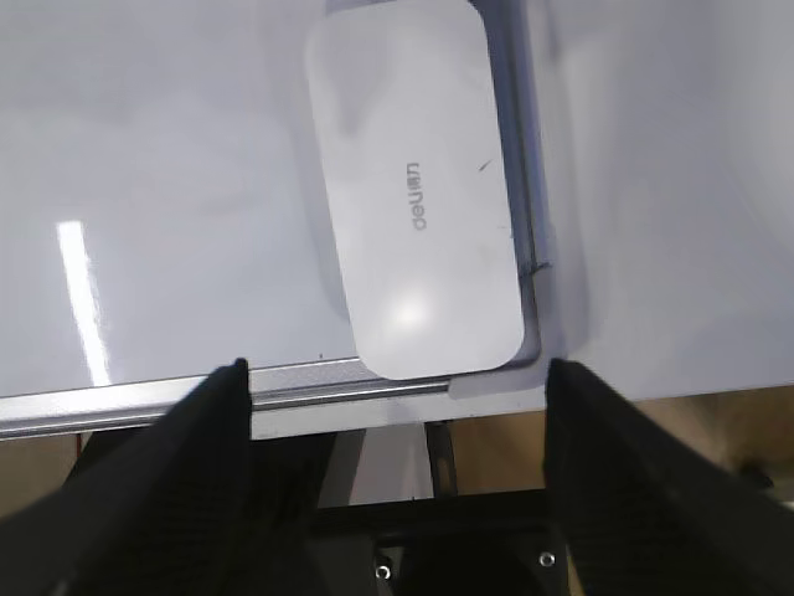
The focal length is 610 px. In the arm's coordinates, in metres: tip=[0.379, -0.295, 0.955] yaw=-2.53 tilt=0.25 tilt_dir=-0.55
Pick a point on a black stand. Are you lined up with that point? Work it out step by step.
Black stand: pixel (434, 546)
Where the gripper would land: (415, 295)
Offset right in the picture ≈ 0.008 m
Offset up in the picture ≈ -0.122 m
Picture right, in the arm's axes = (cos(yaw), sin(yaw)) = (cos(-2.53), sin(-2.53)) = (-0.819, -0.574)
Picture up, in the arm's axes = (-sin(yaw), cos(yaw)) = (0.574, -0.819)
Move = offset right * picture right + offset up * picture up = 0.008 * (-0.819, -0.574) + (-0.122) * (0.574, -0.819) = (-0.077, 0.095) m
Target = tip + move = (0.379, -0.295) + (-0.077, 0.095) = (0.302, -0.200) m
Length of the move = sqrt((-0.077)^2 + 0.095^2) = 0.122 m
Lined up (within 0.02 m)? 0.122 >= 0.02, so no
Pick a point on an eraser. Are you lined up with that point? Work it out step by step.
Eraser: pixel (416, 186)
Where the gripper would land: (415, 295)
Offset right in the picture ≈ 0.001 m
Offset up in the picture ≈ 0.037 m
Picture right, in the arm's axes = (cos(yaw), sin(yaw)) = (cos(-2.53), sin(-2.53)) = (-0.819, -0.574)
Picture up, in the arm's axes = (-sin(yaw), cos(yaw)) = (0.574, -0.819)
Move = offset right * picture right + offset up * picture up = 0.001 * (-0.819, -0.574) + 0.037 * (0.574, -0.819) = (0.020, -0.031) m
Target = tip + move = (0.379, -0.295) + (0.020, -0.031) = (0.399, -0.326) m
Length of the move = sqrt(0.020^2 + (-0.031)^2) = 0.037 m
Lined up (within 0.02 m)? 0.037 >= 0.02, so no
